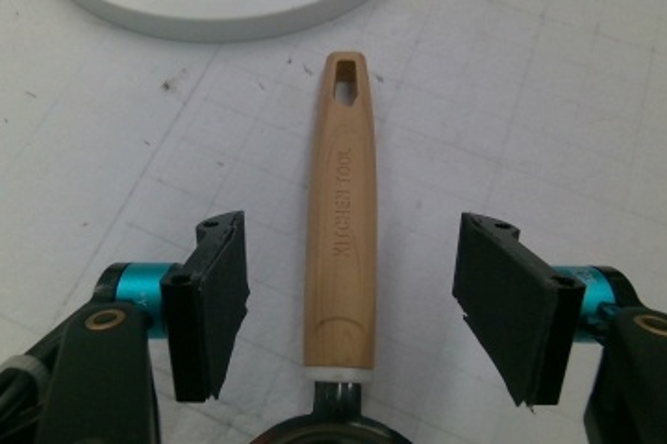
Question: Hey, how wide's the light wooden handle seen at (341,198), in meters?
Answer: 0.022 m

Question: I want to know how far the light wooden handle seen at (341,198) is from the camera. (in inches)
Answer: 5.2 in

